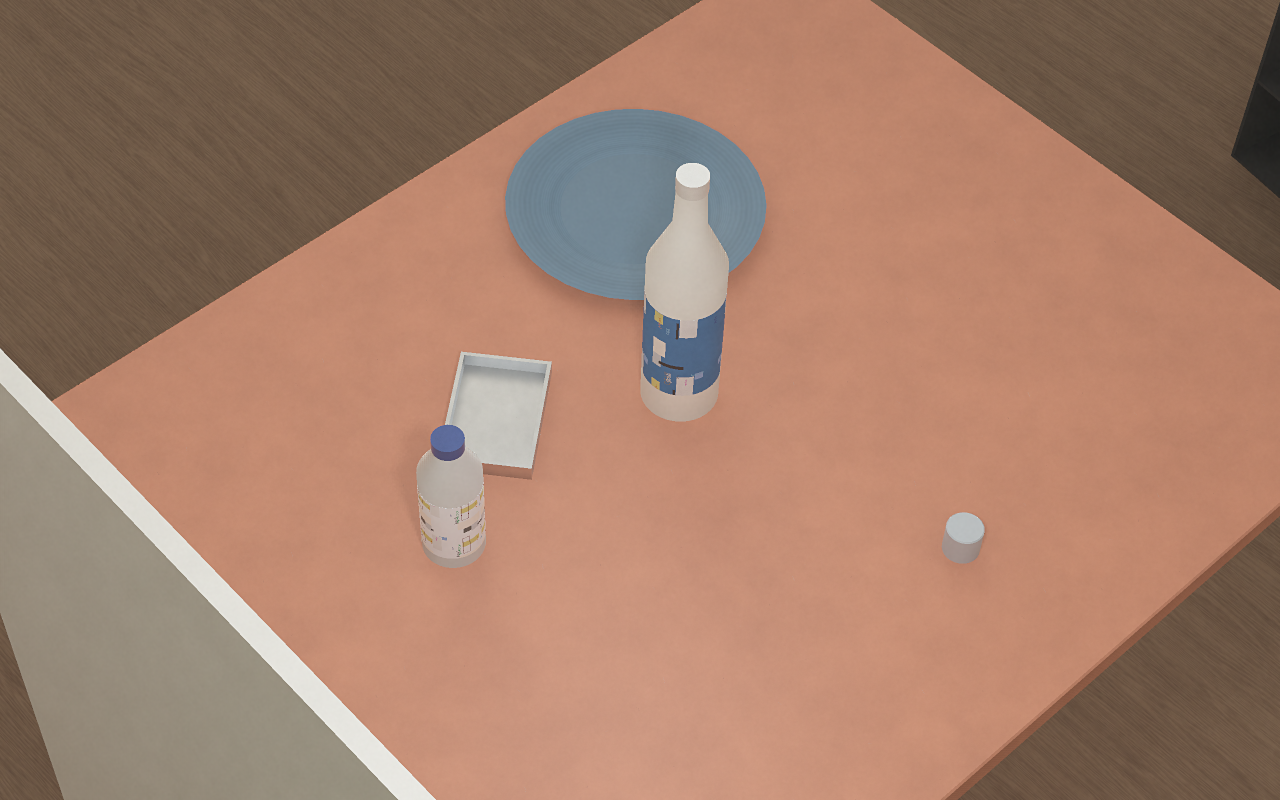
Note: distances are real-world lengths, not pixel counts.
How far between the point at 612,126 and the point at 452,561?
57.6 cm

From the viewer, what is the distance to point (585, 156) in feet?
8.06

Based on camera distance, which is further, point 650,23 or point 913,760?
point 650,23

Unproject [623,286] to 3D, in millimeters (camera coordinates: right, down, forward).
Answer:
(-16, -113, 2340)

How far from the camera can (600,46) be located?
3.80m

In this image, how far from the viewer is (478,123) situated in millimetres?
3683

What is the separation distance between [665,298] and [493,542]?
0.28 meters

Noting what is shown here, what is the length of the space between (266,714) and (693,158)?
2.879 ft

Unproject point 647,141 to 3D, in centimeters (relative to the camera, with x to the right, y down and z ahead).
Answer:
(0.8, -27.3, 247.2)

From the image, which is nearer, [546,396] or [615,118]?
[546,396]

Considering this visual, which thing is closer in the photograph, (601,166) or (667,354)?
(667,354)

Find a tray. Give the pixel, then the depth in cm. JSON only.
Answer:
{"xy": [500, 410], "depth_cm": 225.0}

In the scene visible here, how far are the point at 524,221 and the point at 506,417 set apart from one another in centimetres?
24.7

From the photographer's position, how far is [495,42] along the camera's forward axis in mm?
3799

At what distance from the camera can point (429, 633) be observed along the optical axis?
6.872 feet

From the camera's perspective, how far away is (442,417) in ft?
7.37

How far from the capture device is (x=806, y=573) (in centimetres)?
214.6

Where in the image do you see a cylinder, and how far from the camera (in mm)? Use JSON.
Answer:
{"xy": [963, 537], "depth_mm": 2134}

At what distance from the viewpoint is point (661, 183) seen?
8.008 ft
